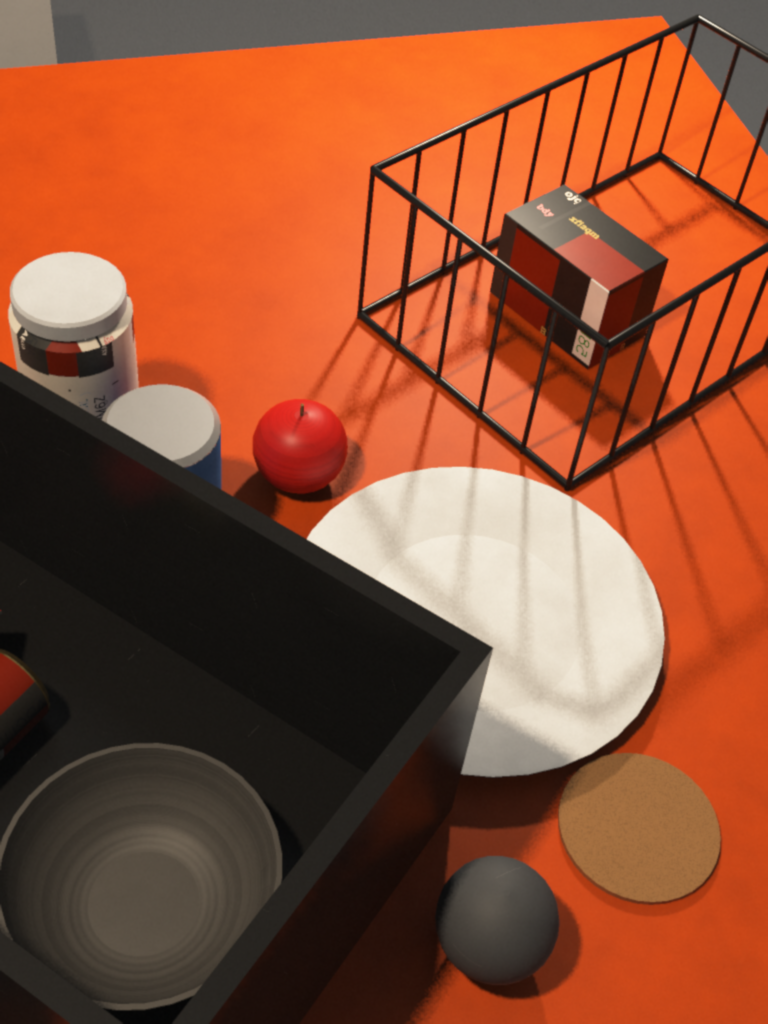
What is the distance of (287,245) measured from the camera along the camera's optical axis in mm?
1131

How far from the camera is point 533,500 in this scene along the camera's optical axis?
0.953 meters

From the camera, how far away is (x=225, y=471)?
96.4cm

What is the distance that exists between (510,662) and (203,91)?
2.215ft

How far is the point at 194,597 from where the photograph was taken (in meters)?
0.798

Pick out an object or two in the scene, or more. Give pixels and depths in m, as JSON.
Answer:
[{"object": "coaster", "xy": [638, 828], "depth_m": 0.805}, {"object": "box", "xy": [578, 271], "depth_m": 1.018}]

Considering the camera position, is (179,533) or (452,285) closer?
(179,533)

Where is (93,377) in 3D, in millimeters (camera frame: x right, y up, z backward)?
(-185, 86, -863)

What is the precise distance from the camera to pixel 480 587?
91.1cm

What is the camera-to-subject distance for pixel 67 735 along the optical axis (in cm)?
81.4

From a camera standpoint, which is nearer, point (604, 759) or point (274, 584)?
point (274, 584)

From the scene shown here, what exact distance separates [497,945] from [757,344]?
1.947 ft

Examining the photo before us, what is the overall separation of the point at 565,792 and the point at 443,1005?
151mm

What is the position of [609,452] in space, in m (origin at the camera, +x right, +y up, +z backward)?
(0.166, 0.044, -0.994)

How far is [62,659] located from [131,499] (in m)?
0.141

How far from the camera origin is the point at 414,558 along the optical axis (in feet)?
3.026

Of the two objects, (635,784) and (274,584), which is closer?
(274,584)

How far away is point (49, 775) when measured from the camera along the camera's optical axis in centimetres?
79.6
